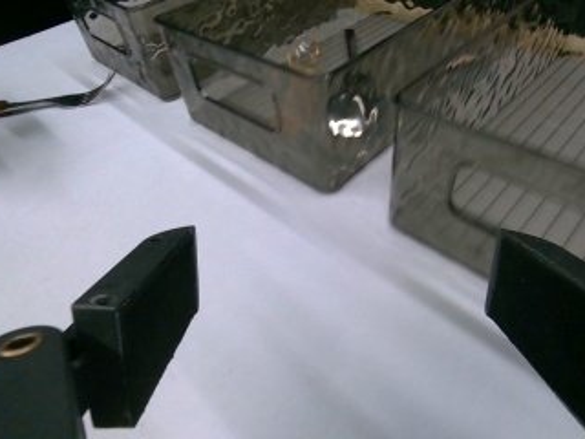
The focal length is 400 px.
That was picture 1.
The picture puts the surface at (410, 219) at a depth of 202 mm.
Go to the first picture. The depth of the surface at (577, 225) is 202 mm.
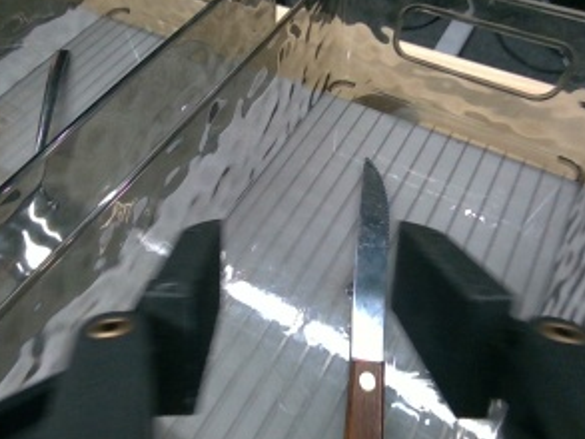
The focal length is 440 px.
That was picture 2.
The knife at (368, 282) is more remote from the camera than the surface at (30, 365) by 64 mm.
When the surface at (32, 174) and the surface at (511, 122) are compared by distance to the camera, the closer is the surface at (32, 174).
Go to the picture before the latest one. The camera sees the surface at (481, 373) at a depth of 158 mm.
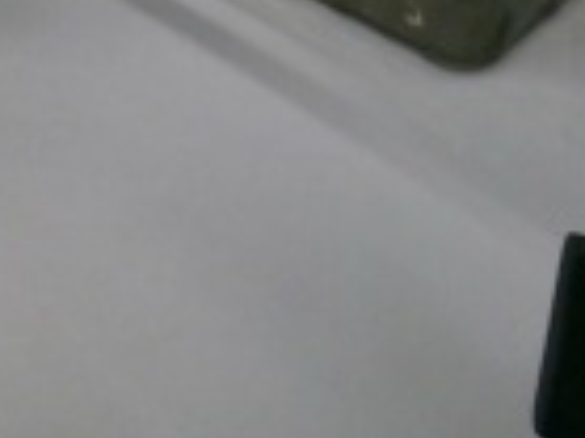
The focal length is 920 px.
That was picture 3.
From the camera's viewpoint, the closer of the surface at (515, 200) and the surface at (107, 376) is the surface at (107, 376).
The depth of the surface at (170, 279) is 188 mm.
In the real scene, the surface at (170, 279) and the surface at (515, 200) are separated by 73 mm, point to point.
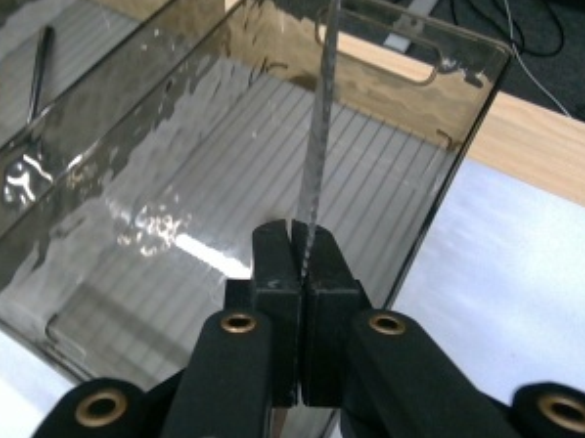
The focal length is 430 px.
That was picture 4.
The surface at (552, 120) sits 341 mm from the camera.
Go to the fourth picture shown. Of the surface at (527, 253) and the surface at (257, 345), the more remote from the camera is the surface at (527, 253).
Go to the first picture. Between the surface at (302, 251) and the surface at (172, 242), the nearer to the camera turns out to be the surface at (172, 242).
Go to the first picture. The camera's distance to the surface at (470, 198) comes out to 223 mm.
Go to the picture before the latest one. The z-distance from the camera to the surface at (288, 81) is 225 mm.
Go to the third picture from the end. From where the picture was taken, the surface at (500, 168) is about 240 mm away.
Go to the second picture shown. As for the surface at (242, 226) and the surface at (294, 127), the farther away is the surface at (294, 127).
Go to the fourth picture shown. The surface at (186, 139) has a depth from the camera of 275 mm.
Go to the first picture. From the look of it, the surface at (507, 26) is 223 mm from the camera.
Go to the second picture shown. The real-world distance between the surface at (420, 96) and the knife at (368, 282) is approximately 119 mm.
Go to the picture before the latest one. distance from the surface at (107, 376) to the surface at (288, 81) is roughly 89 mm
